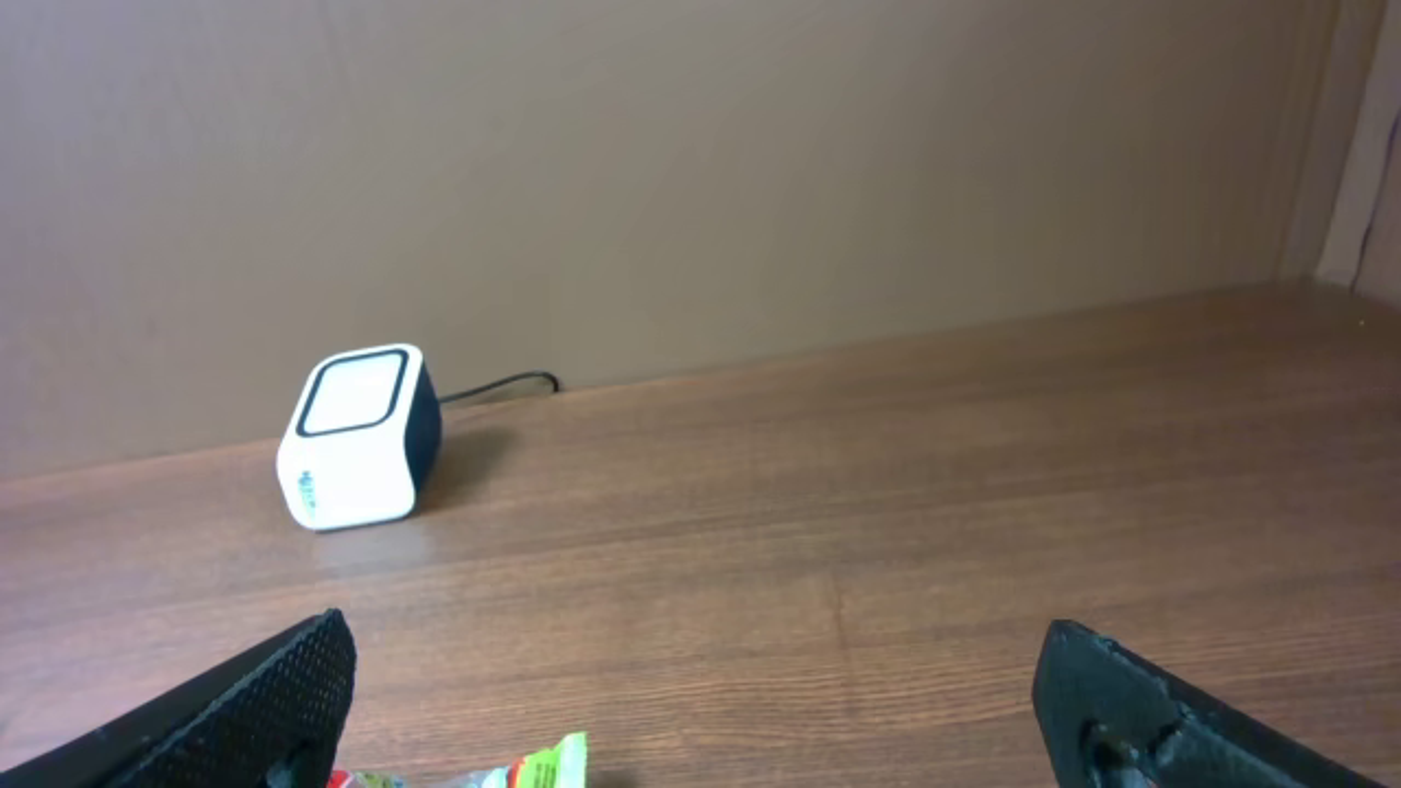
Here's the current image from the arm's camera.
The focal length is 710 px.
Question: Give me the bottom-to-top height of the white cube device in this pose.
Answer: around 0.084 m

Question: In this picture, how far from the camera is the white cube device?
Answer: around 0.469 m

